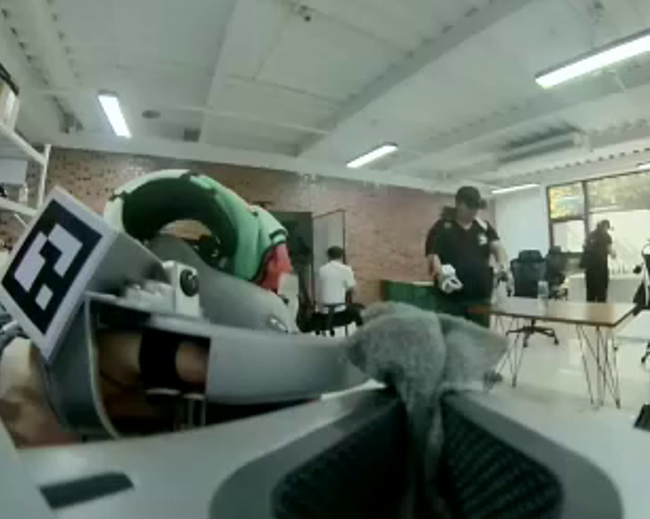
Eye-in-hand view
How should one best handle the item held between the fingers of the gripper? Pinch a fold of it gently.
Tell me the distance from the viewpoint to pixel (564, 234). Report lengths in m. 3.71
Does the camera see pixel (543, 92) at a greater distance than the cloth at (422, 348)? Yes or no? yes
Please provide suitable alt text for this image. A gripper holds a piece of soft material in a bright room with people in the background.
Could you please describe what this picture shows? The picture shows a close view of a gripper with a grey cloth between its dark ridged fingers, while several people, a wooden-topped table and office chairs appear in a room with a brick wall behind it.
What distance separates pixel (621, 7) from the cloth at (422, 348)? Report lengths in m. 2.98
